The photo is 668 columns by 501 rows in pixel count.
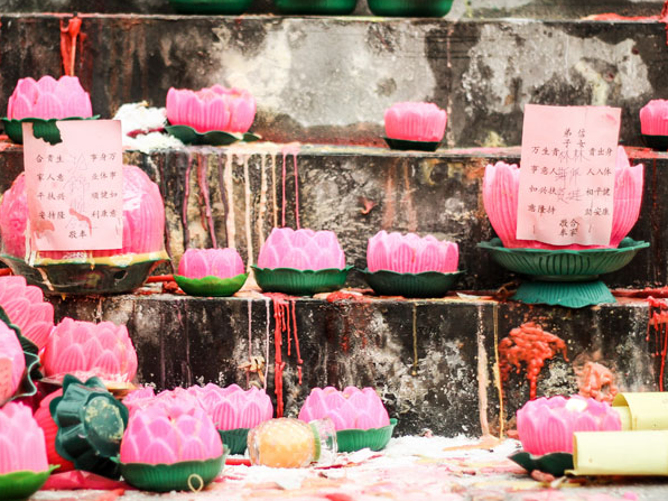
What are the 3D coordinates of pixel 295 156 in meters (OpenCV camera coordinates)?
(-0.10, -0.23, 3.03)

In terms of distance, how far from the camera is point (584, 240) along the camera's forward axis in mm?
2630

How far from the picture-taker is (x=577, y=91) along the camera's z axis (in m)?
3.21

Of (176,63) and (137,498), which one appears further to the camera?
(176,63)

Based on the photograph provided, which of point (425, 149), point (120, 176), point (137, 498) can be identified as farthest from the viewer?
point (425, 149)

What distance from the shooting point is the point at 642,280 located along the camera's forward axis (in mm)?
3032

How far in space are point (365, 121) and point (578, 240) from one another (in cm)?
80

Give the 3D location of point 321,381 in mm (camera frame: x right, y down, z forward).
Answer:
(-30, 302, 2817)

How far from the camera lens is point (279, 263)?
277cm

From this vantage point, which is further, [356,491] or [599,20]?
[599,20]

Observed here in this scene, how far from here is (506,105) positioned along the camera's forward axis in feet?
10.5

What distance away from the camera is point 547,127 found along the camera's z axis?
2579mm

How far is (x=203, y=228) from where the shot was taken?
3051mm

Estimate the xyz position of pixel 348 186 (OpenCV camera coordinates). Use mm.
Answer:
(35, -159, 3026)

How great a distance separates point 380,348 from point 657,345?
624 millimetres

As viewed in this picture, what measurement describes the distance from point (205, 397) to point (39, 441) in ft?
1.65

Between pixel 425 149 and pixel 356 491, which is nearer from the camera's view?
pixel 356 491

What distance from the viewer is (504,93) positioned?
10.5ft

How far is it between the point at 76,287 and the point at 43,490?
0.62 m

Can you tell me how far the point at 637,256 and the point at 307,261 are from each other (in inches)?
33.4

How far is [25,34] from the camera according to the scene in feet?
10.5

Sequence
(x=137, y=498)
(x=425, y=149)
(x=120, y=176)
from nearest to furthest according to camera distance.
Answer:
(x=137, y=498), (x=120, y=176), (x=425, y=149)

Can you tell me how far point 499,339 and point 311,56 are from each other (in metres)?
0.93
